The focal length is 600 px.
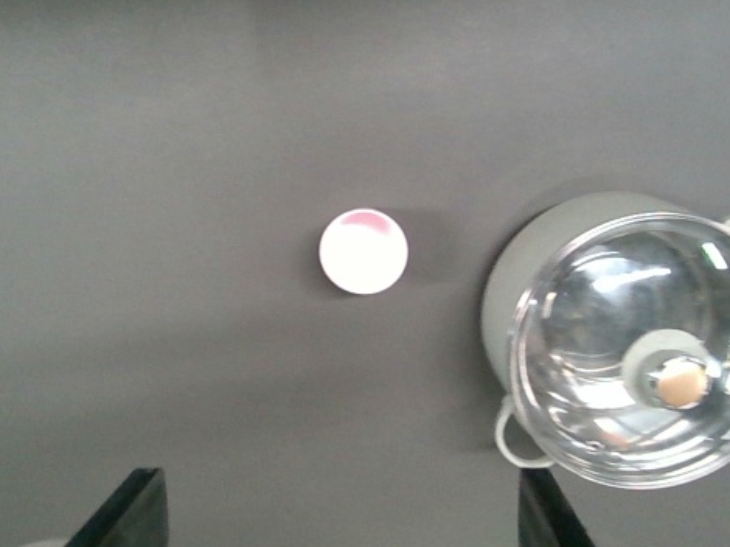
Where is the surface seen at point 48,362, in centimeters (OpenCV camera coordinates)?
(-34.6, 9.8, 65.6)

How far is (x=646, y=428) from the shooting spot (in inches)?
19.81

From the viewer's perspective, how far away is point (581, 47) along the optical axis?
57.4cm

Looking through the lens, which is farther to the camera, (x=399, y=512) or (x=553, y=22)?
(x=399, y=512)

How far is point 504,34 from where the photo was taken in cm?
57.2

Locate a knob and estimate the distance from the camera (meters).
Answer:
(677,381), 0.447 meters

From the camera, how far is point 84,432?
67.6 centimetres

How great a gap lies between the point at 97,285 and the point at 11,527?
12.81 inches

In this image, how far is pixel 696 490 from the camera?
0.687 meters

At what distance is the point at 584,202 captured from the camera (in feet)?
1.816

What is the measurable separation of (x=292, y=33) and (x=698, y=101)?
1.316 feet

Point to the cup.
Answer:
[364,250]

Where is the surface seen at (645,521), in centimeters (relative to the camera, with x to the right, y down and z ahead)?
(33.0, 29.2, 69.8)

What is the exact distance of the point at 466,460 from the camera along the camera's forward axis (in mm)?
680

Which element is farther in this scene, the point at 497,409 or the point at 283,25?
the point at 497,409

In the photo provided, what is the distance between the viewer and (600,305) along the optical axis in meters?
0.595

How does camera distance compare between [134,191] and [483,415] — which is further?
[483,415]

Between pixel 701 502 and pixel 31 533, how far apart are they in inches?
31.06

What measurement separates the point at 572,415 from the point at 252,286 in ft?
1.113
